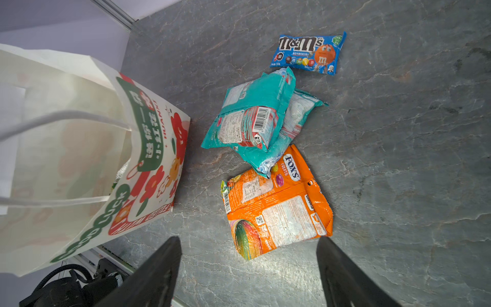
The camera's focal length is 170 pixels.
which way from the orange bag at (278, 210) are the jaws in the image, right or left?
Left

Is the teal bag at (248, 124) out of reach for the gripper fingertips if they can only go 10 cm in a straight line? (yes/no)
Yes

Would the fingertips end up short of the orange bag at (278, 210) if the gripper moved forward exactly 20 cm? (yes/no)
No

